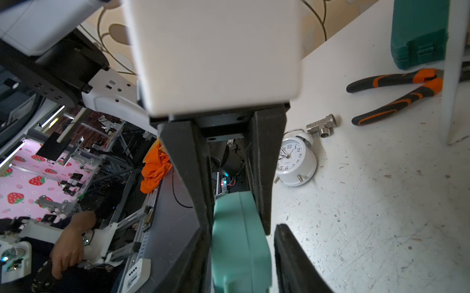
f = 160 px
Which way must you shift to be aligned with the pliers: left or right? Right
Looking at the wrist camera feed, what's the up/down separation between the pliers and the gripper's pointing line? Up by 63mm
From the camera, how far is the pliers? 241mm
